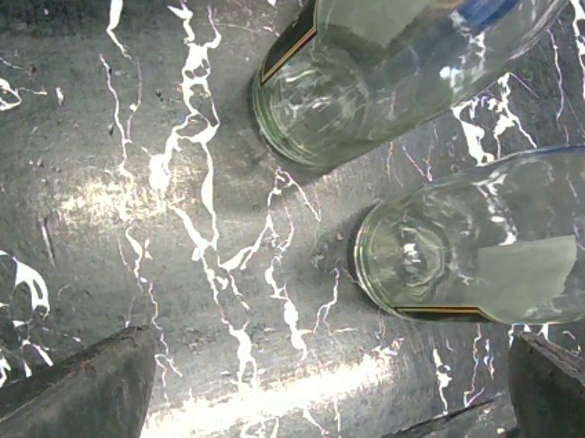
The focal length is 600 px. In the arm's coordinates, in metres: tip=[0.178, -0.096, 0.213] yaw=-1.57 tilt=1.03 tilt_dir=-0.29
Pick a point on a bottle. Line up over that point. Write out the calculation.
Bottle: at (562, 233)
Where the gripper would land: (174, 327)
Gap right in the image ≈ 0.115 m
Gap up in the image ≈ 0.039 m
Image right, in the arm's axes = (cos(yaw), sin(yaw)) = (cos(-1.57), sin(-1.57)) = (0.001, -1.000)
Image up, in the arm's axes = (-sin(yaw), cos(yaw)) = (1.000, 0.001)
Move = gap right · image right + gap up · image up = 0.115 · (0.001, -1.000) + 0.039 · (1.000, 0.001) = (0.039, -0.115) m
Target = tip + move = (0.178, -0.096) + (0.039, -0.115) = (0.217, -0.211) m
Distance to move = √(0.039² + (-0.115)²) = 0.121 m
Already lined up (within 0.02 m)? 0.121 ≥ 0.02, so no
